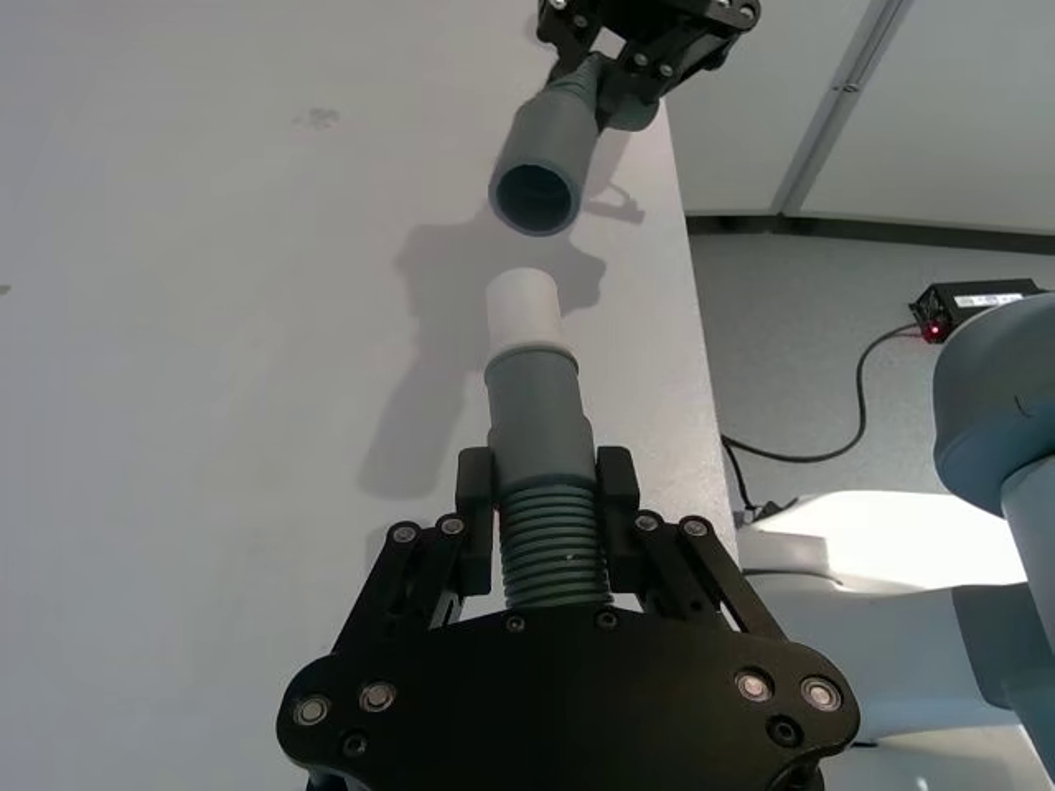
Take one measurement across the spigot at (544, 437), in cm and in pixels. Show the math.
Actual span: about 2.7 cm
Edges: (488, 444), (593, 432)
Span in the image = sqrt((593 - 488)^2 + (444 - 432)^2) = 106 px
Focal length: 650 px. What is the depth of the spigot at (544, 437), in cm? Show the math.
Depth = focal length * actual span / span in the image = 650 * 2.7 / 106 = 16.6 cm
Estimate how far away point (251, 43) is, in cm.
45.4
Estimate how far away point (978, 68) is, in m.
1.09
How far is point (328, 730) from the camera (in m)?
0.10
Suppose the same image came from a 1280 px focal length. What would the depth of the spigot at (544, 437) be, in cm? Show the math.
Depth = focal length * actual span / span in the image = 1280 * 2.7 / 106 = 32.6 cm
